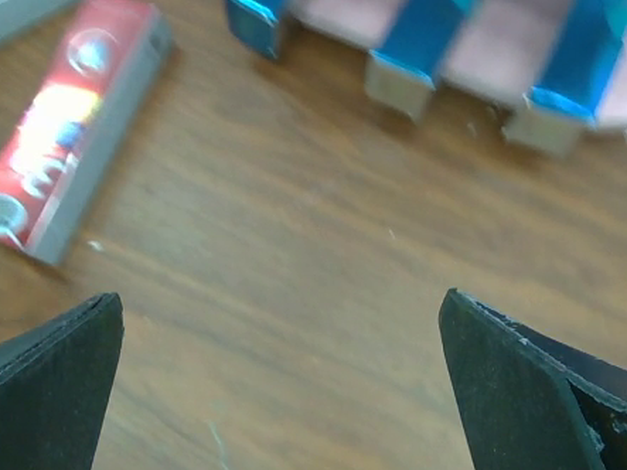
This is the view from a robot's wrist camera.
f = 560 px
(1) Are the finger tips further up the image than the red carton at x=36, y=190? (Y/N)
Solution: N.
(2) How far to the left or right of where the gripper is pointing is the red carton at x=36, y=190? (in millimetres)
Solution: 162 left
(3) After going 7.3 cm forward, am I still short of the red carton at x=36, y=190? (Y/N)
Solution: Y.
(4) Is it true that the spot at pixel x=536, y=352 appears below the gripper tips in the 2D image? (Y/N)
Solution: Y.
